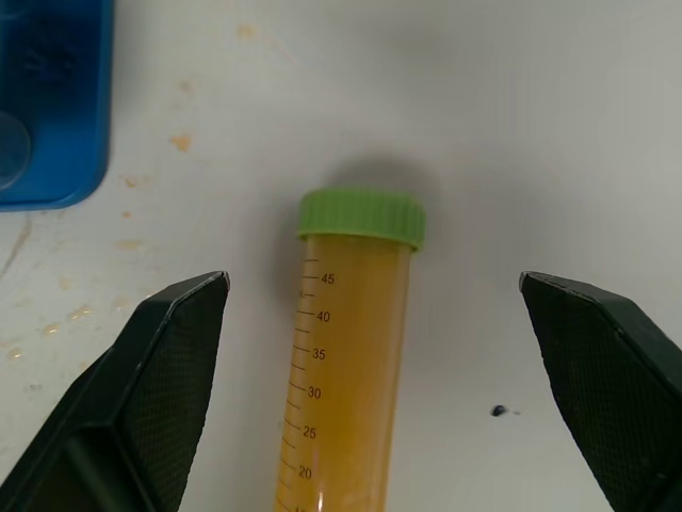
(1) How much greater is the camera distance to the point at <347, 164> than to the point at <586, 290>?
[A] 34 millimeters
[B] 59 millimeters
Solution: [B]
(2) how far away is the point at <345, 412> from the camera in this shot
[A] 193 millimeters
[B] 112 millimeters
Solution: [B]
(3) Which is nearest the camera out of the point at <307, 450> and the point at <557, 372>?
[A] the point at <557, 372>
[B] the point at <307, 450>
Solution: [A]
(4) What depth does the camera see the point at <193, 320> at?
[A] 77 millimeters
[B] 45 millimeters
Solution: [A]
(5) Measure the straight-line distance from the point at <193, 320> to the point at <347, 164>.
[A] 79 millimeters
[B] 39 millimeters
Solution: [A]
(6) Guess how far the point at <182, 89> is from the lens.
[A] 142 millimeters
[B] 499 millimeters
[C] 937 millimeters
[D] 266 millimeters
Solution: [A]
